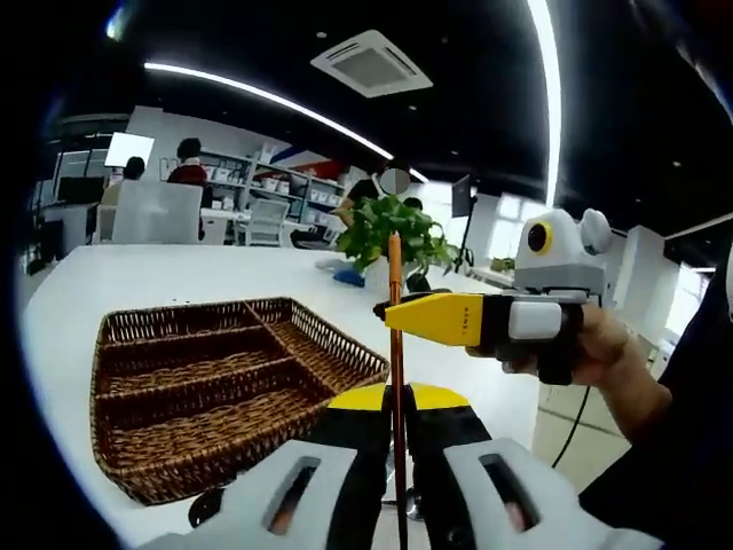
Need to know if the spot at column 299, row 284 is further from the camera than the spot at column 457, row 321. yes
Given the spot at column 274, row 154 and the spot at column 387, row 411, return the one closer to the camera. The spot at column 387, row 411 is closest.
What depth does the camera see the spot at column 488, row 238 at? It's 474 cm away.
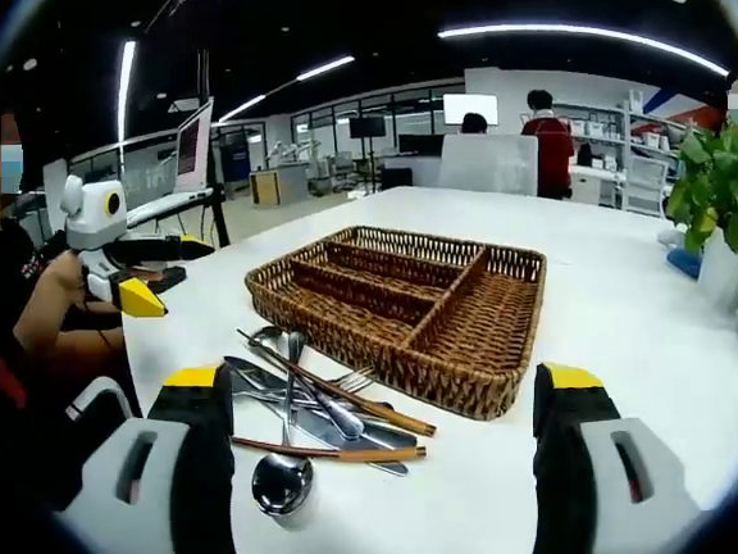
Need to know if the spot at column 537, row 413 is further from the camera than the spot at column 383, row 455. no
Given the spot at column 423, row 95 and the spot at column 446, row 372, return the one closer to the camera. The spot at column 446, row 372 is closest.
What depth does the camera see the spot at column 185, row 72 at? It's 264 cm away.
